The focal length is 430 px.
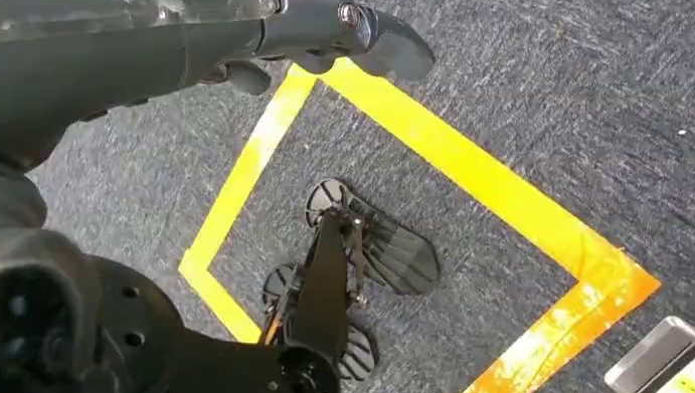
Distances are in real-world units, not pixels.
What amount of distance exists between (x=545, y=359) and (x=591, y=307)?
8.6 centimetres

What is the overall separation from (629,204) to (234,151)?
0.57 metres

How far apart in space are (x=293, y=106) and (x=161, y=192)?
0.35 meters

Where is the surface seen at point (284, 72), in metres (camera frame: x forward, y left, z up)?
(0.666, 0.100, 0.194)

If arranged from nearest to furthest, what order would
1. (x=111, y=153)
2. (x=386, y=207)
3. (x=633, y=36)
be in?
1. (x=633, y=36)
2. (x=386, y=207)
3. (x=111, y=153)

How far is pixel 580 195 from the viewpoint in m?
0.50

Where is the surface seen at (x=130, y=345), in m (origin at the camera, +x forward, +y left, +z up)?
(0.191, 0.098, -0.067)

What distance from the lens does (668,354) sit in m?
0.48

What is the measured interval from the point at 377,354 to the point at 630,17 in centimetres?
52.3

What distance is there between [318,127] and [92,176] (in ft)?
1.96

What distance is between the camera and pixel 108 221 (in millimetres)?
918

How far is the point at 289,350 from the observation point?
0.30 m

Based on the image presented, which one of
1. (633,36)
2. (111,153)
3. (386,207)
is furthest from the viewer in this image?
(111,153)

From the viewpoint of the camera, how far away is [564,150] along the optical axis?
49.8 centimetres

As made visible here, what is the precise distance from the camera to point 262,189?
711 mm

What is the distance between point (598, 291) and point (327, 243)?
1.025 ft

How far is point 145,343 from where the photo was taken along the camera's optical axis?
195mm

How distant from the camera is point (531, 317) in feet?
1.76

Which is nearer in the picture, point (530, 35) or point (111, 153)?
point (530, 35)

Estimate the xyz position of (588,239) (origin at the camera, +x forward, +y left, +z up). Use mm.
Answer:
(499, -272, -49)

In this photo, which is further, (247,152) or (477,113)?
(247,152)

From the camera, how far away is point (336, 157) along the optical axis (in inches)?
25.09

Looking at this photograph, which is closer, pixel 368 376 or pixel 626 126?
pixel 626 126
